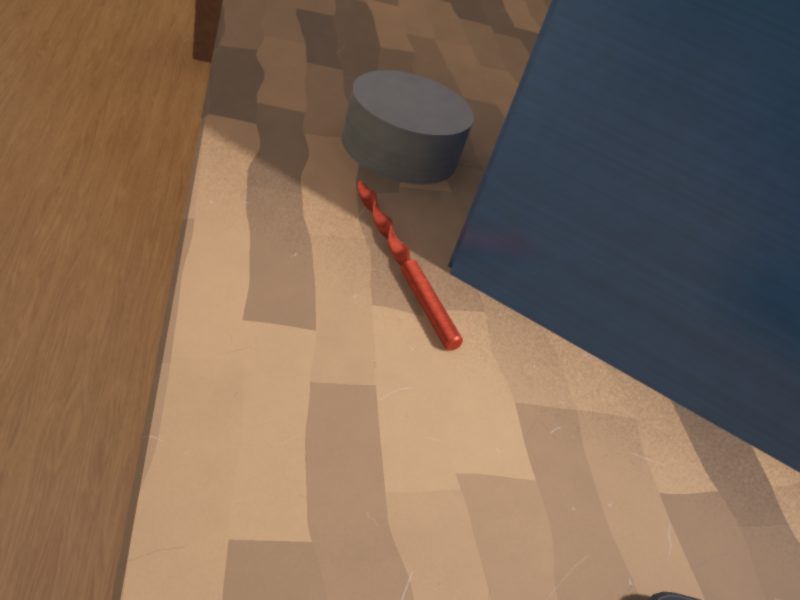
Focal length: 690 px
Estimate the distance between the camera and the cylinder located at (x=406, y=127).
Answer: 28.2 cm
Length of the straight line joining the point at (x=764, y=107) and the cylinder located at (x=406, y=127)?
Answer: 13.9 cm
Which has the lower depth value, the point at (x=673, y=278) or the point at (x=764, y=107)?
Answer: The point at (x=764, y=107)
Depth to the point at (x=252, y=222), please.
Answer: 25.2 cm
